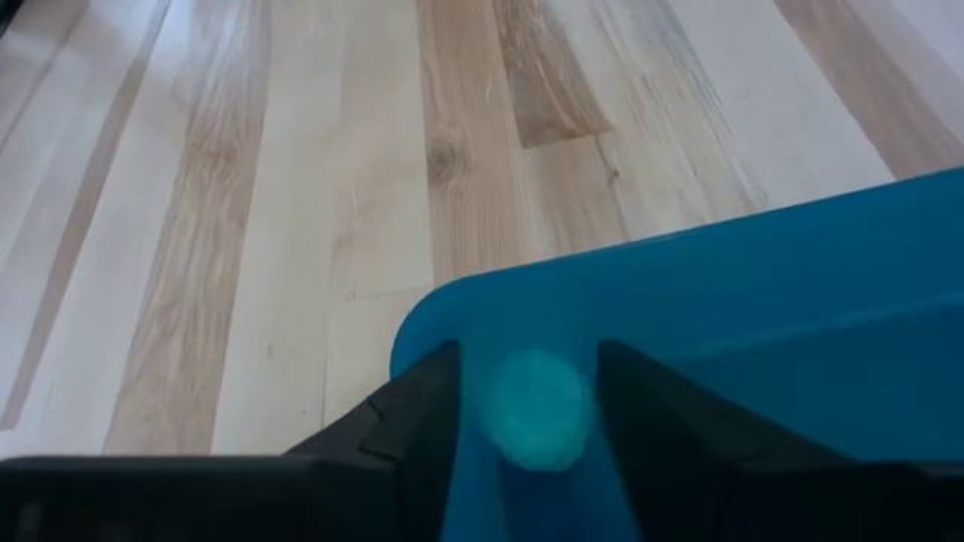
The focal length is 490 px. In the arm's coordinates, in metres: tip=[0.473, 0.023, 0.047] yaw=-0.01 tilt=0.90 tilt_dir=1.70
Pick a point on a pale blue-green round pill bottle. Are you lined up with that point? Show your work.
Pale blue-green round pill bottle: pixel (536, 407)
Going straight down, the gripper lands at: (533, 357)
Error right in the picture ≈ 0.001 m
Error up in the picture ≈ -0.012 m
Picture right, in the arm's axes = (cos(yaw), sin(yaw)) = (cos(-0.01), sin(-0.01)) = (1.000, -0.010)
Picture up, in the arm's axes = (-sin(yaw), cos(yaw)) = (0.010, 1.000)
Move = error right × picture right + error up × picture up = 0.001 × (1.000, -0.010) + (-0.012) × (0.010, 1.000) = (0.001, -0.012) m
Goal = tip + move = (0.473, 0.023) + (0.001, -0.012) = (0.474, 0.011) m
Length of the move = √(0.001² + (-0.012)²) = 0.012 m
Lined up (within 0.02 m)? 0.012 < 0.02, so yes
